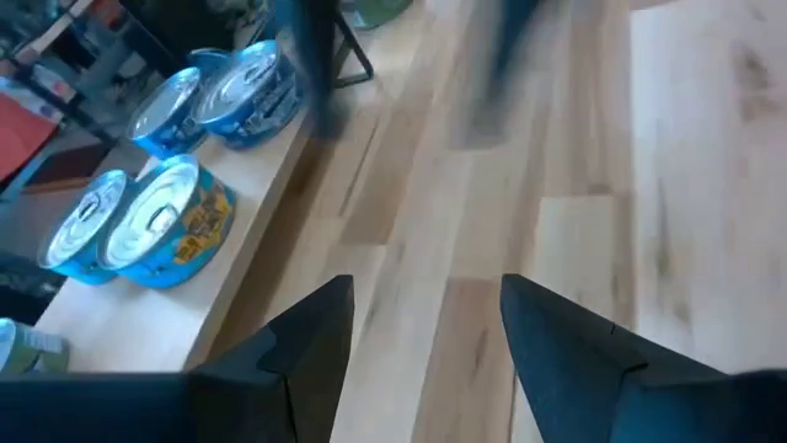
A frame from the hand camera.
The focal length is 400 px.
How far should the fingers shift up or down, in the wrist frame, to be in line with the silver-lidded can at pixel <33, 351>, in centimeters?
down 10.1
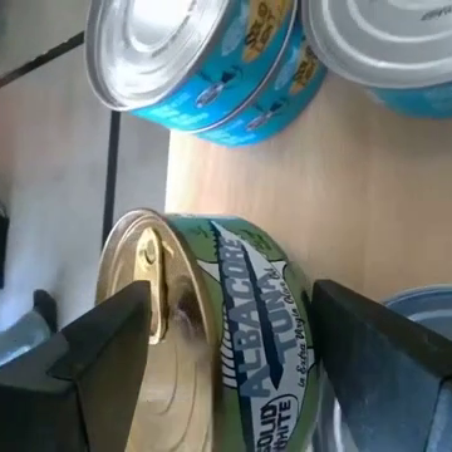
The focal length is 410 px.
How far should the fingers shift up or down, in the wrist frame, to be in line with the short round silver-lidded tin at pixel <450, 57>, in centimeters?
up 6.2
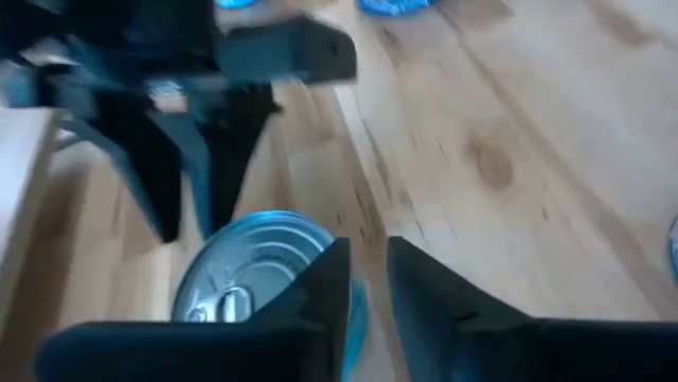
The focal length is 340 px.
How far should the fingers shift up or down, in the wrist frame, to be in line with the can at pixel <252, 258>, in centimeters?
down 2.5
